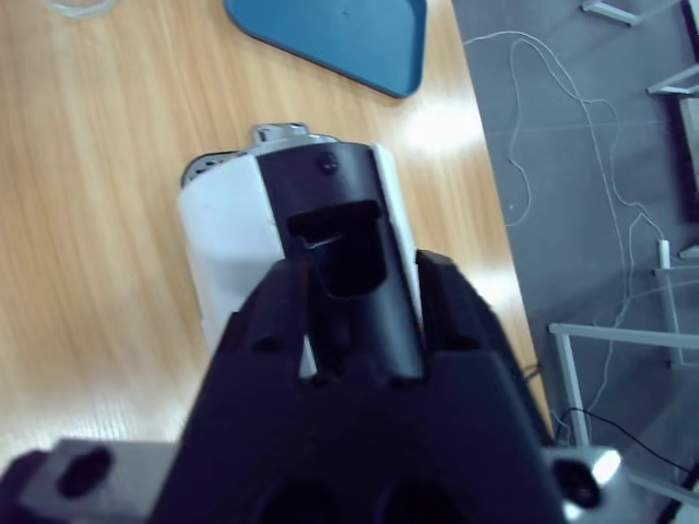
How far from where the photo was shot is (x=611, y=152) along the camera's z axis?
211.4 centimetres

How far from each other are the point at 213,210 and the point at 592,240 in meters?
2.365

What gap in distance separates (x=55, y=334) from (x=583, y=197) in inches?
93.83

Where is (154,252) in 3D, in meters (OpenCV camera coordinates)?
(-0.177, -0.021, 0.281)

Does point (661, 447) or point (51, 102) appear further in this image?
point (661, 447)

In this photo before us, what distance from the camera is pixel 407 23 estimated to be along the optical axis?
41.9 cm

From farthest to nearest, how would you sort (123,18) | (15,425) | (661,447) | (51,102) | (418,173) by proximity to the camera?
1. (661,447)
2. (418,173)
3. (123,18)
4. (51,102)
5. (15,425)

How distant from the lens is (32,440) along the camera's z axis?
9.30 inches

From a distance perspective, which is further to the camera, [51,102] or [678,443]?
[678,443]

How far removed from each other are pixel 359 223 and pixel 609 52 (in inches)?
122.60

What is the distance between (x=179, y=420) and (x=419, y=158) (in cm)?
39.0

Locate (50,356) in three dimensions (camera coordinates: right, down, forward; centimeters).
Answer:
(-23.8, 6.1, 24.5)

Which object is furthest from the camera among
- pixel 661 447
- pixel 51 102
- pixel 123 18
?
pixel 661 447

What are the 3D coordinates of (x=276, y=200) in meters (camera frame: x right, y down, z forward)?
(-0.028, -0.027, 0.113)

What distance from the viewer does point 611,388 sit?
1983 millimetres

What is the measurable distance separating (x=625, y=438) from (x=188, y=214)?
2.818 metres

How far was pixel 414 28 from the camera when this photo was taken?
42.3 centimetres

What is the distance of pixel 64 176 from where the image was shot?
0.256 meters

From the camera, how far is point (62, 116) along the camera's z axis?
25.6 centimetres

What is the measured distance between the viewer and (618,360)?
2.039 metres

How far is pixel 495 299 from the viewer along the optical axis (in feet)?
1.531

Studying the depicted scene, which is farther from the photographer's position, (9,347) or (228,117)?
(228,117)

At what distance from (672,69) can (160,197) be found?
418.4 centimetres
